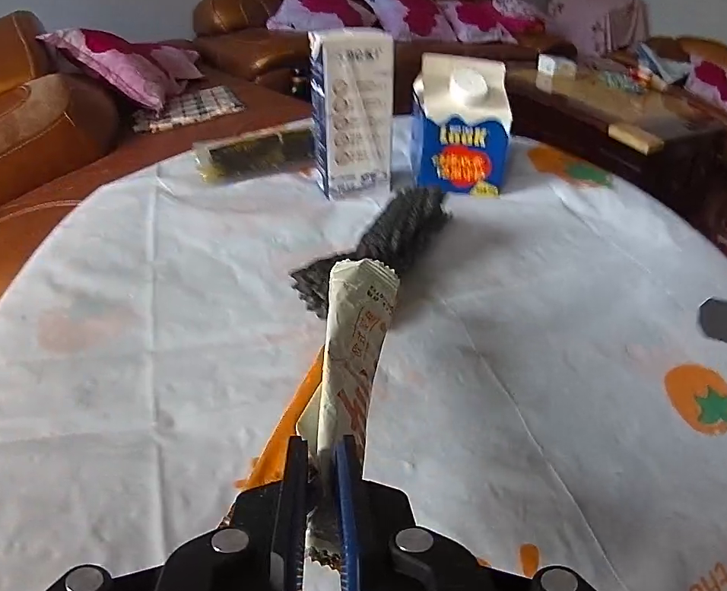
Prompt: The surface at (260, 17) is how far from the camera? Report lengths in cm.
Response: 204.1 cm

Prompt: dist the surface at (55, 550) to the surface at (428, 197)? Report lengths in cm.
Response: 29.1 cm

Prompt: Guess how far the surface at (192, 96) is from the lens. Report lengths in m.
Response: 1.381 m

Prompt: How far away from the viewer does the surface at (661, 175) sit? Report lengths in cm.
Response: 125.3 cm

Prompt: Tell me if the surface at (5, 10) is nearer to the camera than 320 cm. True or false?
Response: true

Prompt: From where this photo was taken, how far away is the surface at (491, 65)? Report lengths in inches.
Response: 13.6 in

